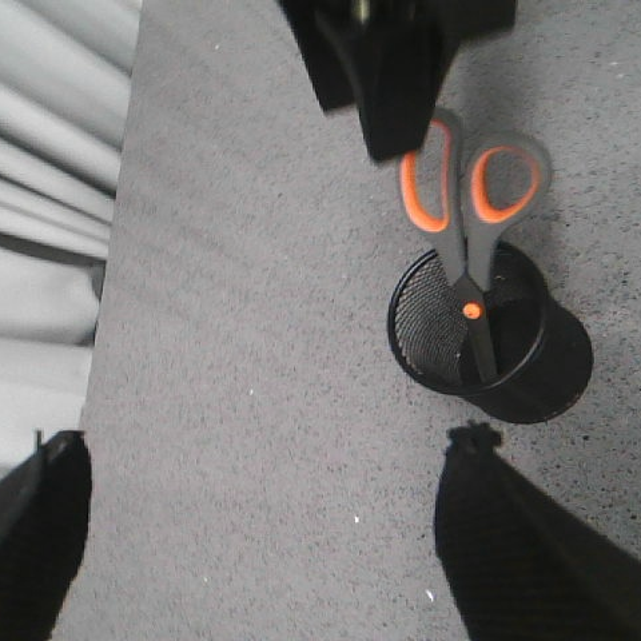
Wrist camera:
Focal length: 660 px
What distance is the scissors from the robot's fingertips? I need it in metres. 0.27 m
